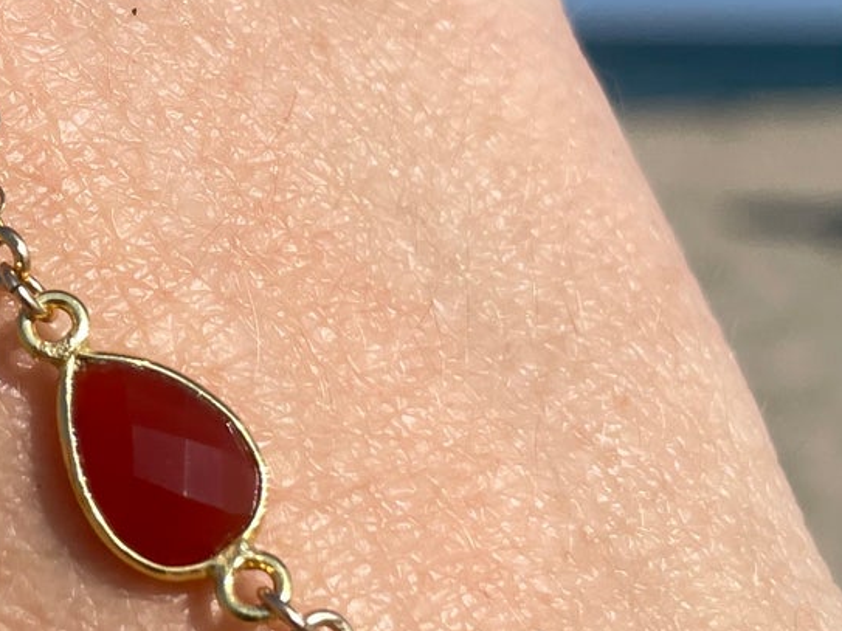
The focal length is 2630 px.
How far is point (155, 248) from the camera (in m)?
0.161
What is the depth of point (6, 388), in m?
0.153
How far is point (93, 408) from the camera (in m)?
0.149
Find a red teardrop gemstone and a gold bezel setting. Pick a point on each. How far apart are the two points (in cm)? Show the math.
Red teardrop gemstone: at (160, 462), depth ≈ 14.8 cm
Gold bezel setting: at (92, 498), depth ≈ 14.8 cm
Difference in the image plane ≈ 0.4 cm
Depth difference = 14.8 - 14.8 = 0.0 cm
Straight-line distance = √(difference in the image plane² + depth difference²) = √(0.4² + 0.0²) = 0.4 cm
